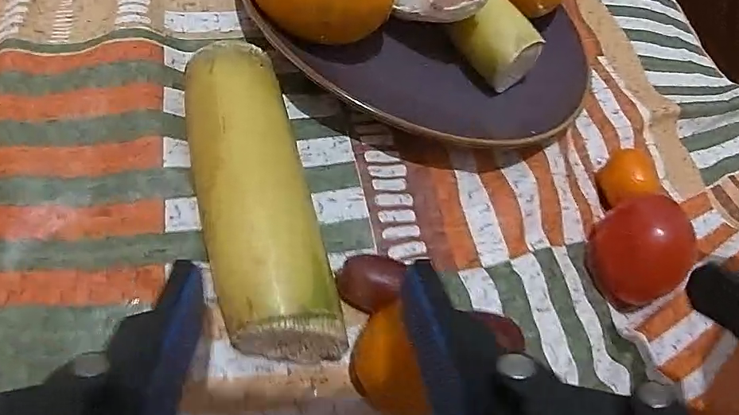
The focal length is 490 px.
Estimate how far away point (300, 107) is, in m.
0.205
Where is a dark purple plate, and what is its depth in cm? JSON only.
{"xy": [404, 74], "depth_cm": 21.8}
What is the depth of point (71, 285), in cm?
14.6
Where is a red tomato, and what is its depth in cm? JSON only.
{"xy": [643, 246], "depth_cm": 15.9}
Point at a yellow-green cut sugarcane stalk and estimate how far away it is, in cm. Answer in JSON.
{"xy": [271, 272], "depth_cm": 13.3}
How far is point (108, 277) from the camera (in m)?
0.149
